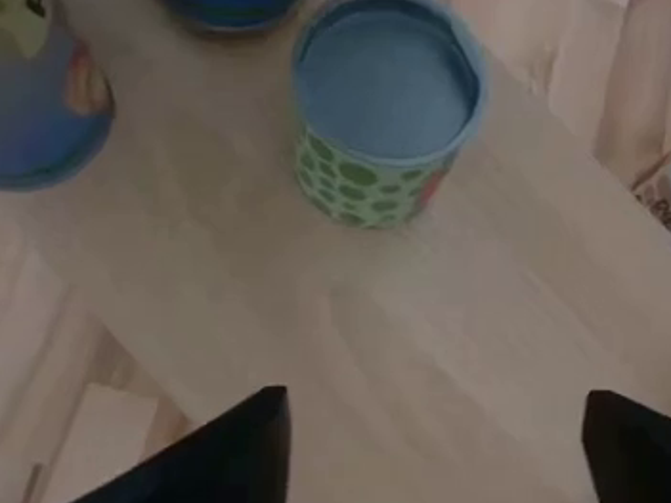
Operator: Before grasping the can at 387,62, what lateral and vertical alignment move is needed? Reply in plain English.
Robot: The planar move that aligns the end effector with the can at 387,62 is 0.013 m to the left and 0.064 m up.
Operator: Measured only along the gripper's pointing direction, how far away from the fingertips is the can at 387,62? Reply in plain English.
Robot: The forward distance from the fingertips along the gripper's pointing direction to the can at 387,62 is 0.123 m.
